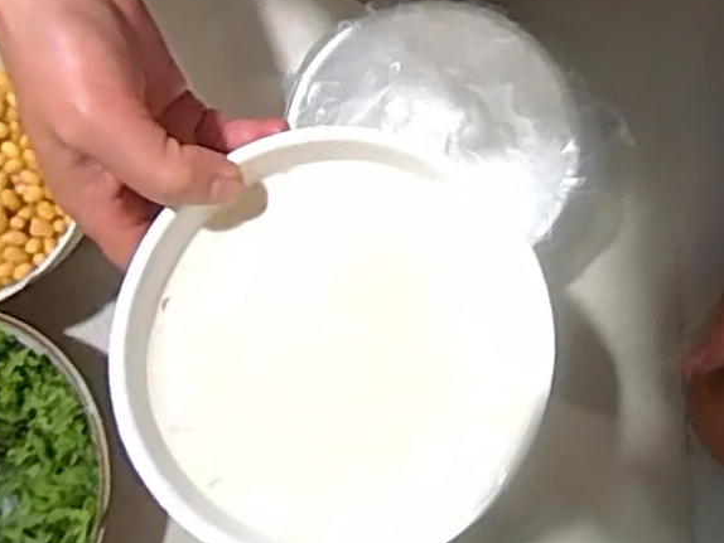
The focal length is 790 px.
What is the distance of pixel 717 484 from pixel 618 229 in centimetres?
15.0

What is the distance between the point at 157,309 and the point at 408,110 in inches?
8.21

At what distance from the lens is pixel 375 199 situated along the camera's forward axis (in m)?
0.307

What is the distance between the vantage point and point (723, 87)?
441 millimetres

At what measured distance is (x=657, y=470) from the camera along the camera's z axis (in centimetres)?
44.4

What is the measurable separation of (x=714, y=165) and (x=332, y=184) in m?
0.256

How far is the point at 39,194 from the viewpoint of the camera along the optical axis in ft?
1.464

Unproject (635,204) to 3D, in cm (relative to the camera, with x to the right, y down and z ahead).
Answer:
(16.2, -4.0, 44.8)

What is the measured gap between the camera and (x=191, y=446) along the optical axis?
30.3 centimetres

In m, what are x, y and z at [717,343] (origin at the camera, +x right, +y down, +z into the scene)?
(0.184, 0.036, 0.395)

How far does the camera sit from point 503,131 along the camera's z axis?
1.433 feet

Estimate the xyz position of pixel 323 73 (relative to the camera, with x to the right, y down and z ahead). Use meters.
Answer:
(-0.018, -0.106, 0.416)

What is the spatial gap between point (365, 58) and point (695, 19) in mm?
204

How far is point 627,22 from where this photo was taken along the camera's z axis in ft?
1.485

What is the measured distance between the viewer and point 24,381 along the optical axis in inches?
17.71

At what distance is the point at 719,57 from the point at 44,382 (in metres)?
0.420

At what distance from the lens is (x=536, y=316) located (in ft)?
0.920
